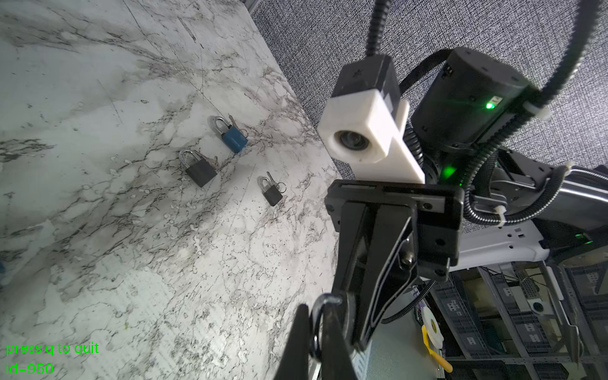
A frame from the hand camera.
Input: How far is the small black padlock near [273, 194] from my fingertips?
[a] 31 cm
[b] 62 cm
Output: a
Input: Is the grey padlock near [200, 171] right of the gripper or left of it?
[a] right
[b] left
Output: b
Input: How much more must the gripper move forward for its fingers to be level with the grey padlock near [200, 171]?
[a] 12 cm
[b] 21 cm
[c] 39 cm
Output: b
